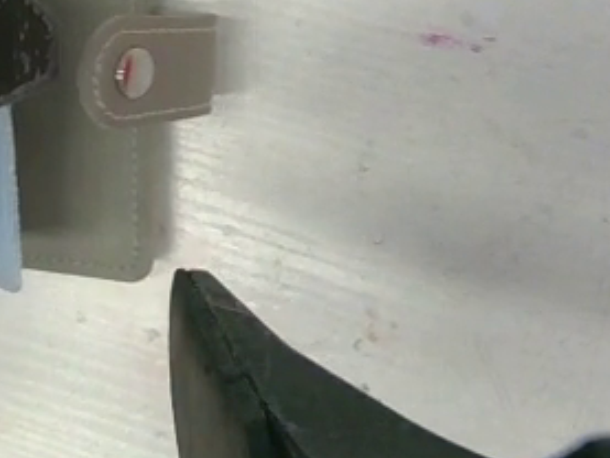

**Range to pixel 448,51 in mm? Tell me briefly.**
Pixel 448,51 has a depth from the camera of 212 mm.

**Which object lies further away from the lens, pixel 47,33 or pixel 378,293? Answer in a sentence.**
Of pixel 47,33 and pixel 378,293, the one with the larger depth is pixel 378,293.

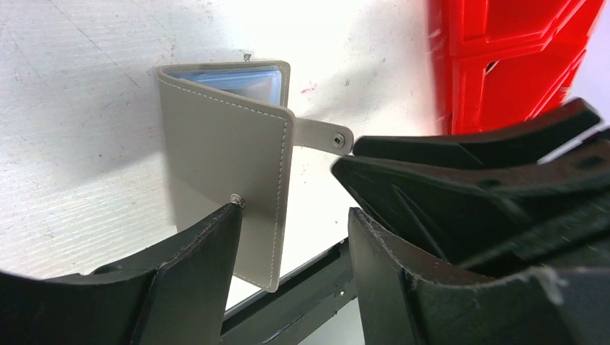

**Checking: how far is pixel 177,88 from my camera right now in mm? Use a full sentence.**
The distance between the camera and pixel 177,88 comes out to 148 mm.

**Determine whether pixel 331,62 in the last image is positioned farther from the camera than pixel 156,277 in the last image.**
yep

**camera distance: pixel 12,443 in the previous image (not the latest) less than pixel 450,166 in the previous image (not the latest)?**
nope

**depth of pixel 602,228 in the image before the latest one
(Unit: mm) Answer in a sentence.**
The estimated depth of pixel 602,228 in the image before the latest one from the camera is 219 mm.

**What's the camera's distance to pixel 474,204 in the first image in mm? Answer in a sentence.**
The distance between the lens and pixel 474,204 in the first image is 221 mm.

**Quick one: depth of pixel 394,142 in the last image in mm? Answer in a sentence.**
The distance between the lens and pixel 394,142 in the last image is 188 mm.

